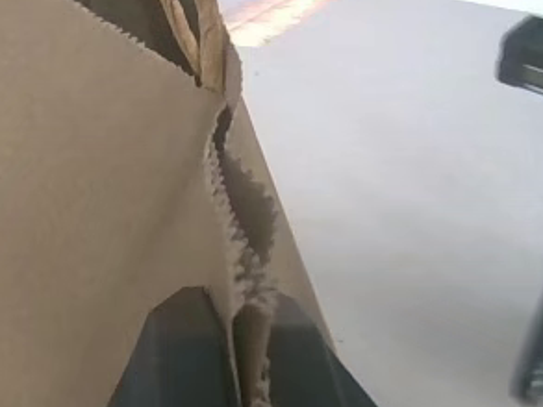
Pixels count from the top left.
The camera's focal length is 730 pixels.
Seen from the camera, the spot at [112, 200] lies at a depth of 11 cm.
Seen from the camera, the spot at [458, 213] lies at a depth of 35 cm.
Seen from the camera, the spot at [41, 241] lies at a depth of 11 cm.
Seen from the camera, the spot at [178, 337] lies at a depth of 7 cm.
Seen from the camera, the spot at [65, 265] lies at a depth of 11 cm.
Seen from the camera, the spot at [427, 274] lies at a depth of 30 cm.
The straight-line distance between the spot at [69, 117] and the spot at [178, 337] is 5 cm.
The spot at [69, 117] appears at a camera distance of 11 cm.
